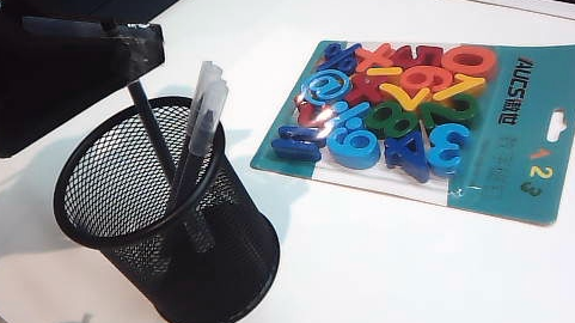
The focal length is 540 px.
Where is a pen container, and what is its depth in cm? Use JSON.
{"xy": [200, 257], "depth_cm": 26.0}
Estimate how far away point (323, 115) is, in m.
0.358
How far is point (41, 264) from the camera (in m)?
0.382
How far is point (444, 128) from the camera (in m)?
0.313
